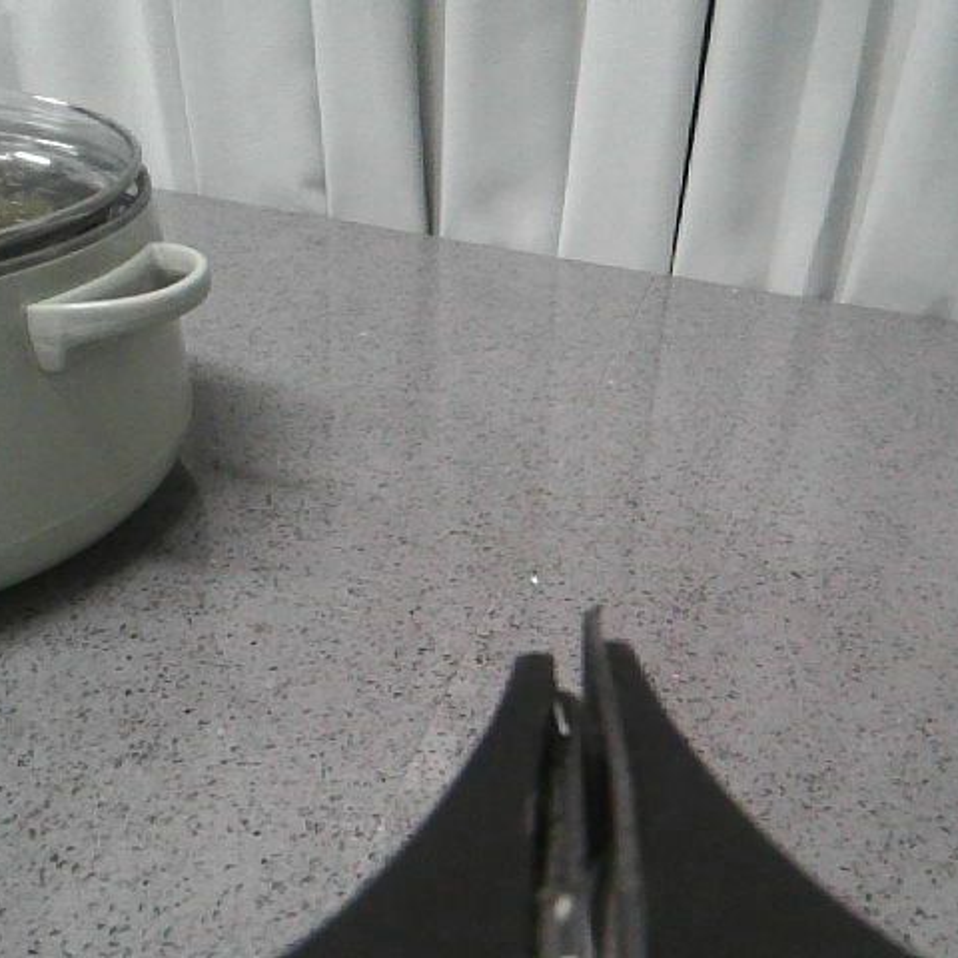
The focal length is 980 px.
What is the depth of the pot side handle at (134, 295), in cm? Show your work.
Real span ≈ 7.0 cm
Edges: (32, 346), (205, 260)
Span in the image = √((205 − 32)² + (346 − 260)²) = 193 px
Distance from the camera = focal length × real span / span in the image = 980 × 7.0 / 193 = 35.5 cm
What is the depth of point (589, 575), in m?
0.43
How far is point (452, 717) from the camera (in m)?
0.35
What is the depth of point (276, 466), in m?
0.48
